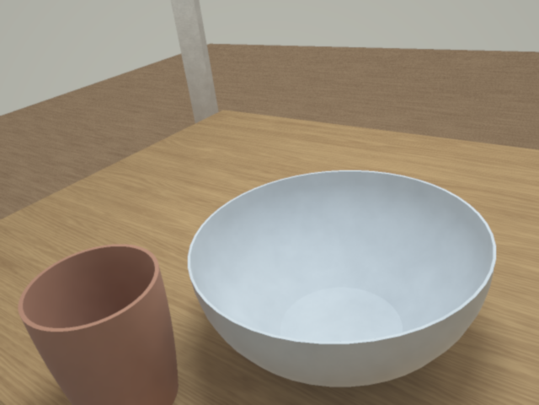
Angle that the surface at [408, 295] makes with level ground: 35 deg
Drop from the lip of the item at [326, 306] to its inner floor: 9.3cm
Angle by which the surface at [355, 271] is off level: 36 deg
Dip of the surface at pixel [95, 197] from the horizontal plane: 0 deg
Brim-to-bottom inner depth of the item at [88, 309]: 10.9cm
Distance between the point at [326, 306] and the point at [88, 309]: 20.3cm
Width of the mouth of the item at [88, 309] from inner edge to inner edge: 8.7cm
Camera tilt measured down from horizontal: 28 deg
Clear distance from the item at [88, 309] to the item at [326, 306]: 1.9cm
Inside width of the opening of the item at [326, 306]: 22.4cm
